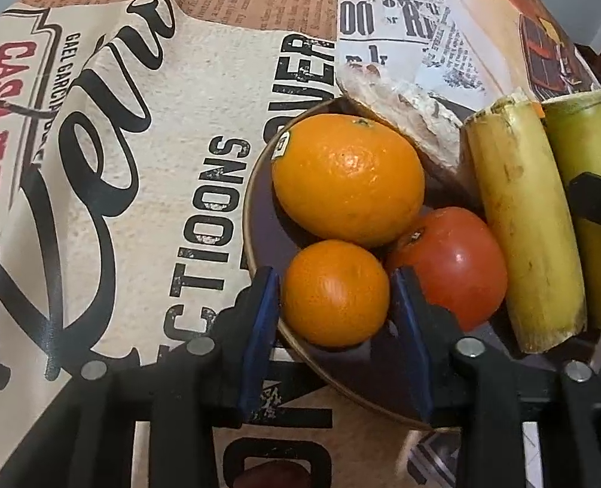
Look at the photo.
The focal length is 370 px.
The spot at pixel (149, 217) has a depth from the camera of 16.7cm.
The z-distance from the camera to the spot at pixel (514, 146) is 12.3cm.
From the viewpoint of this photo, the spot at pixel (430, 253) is 12.3cm away.
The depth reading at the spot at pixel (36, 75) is 19.2cm.
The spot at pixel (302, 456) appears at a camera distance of 12.6cm.
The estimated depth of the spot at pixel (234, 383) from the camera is 7.8cm.
